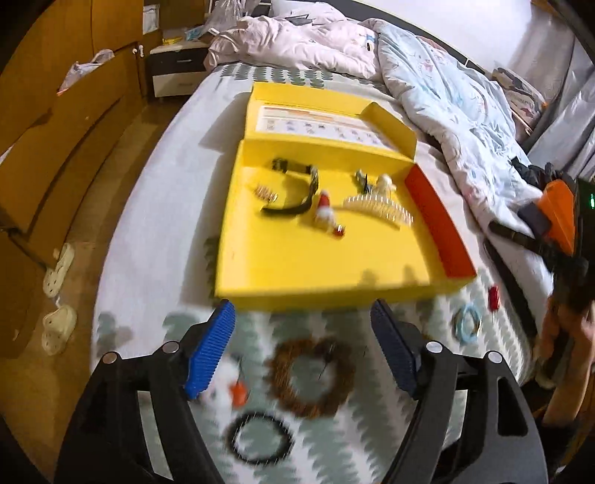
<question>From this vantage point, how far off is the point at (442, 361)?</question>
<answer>6.1 centimetres.</answer>
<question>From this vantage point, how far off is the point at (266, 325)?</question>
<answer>24.3 centimetres.</answer>
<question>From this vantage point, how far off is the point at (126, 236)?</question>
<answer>26.8 centimetres.</answer>
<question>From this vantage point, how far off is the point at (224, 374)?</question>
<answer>18.2 centimetres.</answer>
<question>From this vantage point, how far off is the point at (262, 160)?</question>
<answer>36.9 centimetres.</answer>
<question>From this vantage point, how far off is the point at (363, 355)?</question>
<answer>24.3 centimetres.</answer>
